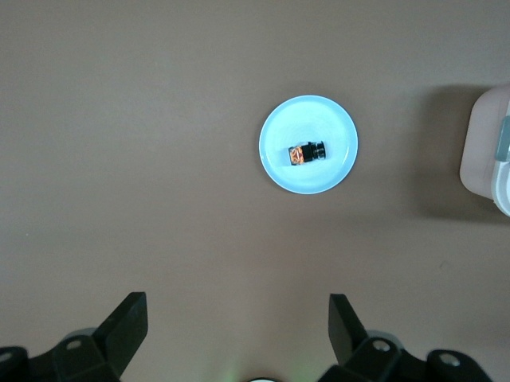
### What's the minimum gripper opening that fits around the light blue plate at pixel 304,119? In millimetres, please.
186 mm

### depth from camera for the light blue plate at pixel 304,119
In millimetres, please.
588 mm

